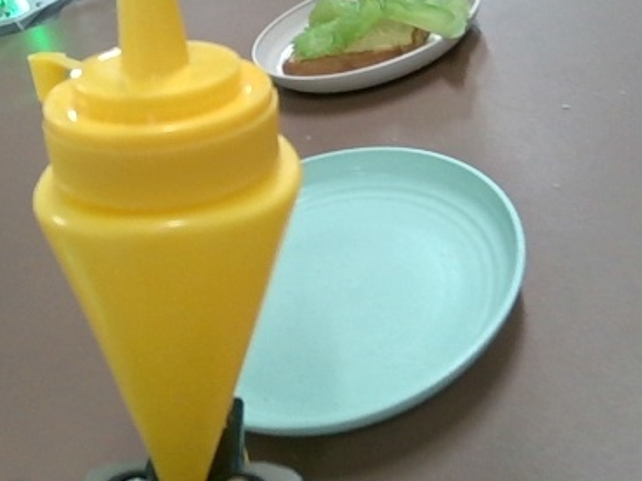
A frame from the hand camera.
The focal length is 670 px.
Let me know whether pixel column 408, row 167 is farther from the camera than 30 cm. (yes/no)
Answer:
yes
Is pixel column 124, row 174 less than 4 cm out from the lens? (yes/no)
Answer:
no
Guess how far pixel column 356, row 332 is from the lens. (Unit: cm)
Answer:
around 33.3 cm
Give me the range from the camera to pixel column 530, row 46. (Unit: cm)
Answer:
around 51.2 cm
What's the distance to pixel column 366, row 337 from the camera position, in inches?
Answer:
around 12.9 in
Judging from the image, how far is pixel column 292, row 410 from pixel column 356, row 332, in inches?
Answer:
around 2.1 in
